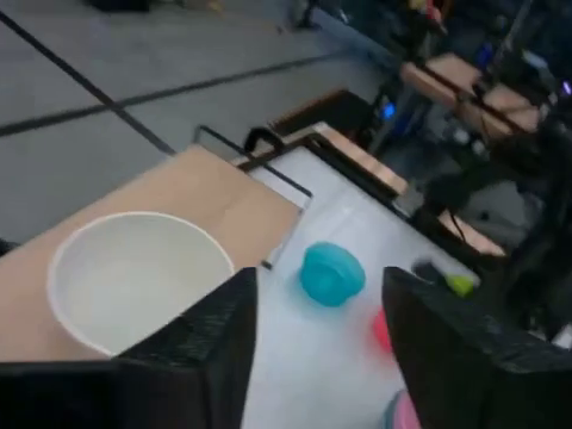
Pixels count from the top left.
Which sits further from the lens, the spot at pixel <378, 165> or the spot at pixel <339, 50>?
the spot at pixel <339, 50>
Which is farther away in this picture, the spot at pixel <409, 113> or the spot at pixel <18, 66>?
the spot at pixel <409, 113>
Compute the depth of the spot at pixel <224, 124> in camera coordinates. Give it in m. No need to be exact.
2.3 m
Can you tell me whether the spot at pixel <416, 26> or the spot at pixel <310, 178> is closer to the camera?
the spot at pixel <310, 178>
How far apart are the spot at pixel <378, 165> and the spot at pixel <18, 66> in real space, point to point (m)? No need to be exact.
2.1 m
